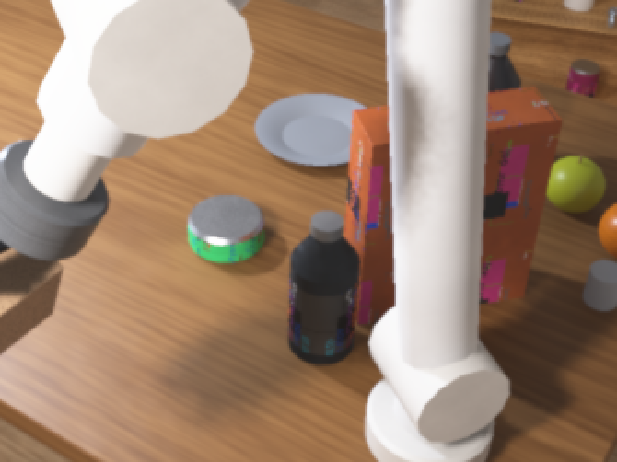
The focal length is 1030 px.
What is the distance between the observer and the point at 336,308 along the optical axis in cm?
97.2

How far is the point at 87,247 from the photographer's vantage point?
1.14 m

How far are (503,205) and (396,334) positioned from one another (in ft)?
0.66

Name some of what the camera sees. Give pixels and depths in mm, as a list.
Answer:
- can (225, 229): 1119 mm
- bottle (323, 293): 957 mm
- plate (308, 129): 1321 mm

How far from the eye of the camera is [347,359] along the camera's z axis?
1027mm

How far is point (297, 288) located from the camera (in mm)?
969

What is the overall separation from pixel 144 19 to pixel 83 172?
12.5 centimetres

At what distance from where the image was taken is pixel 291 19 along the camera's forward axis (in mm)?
1549

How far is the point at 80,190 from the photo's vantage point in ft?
1.94

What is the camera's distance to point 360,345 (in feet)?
3.42

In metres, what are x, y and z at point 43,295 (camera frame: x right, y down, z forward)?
(-0.169, 0.041, 0.652)

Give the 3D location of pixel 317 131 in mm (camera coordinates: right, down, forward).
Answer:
(12, -127, 1318)

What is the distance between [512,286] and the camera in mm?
1088

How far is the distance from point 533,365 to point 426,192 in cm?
37.3
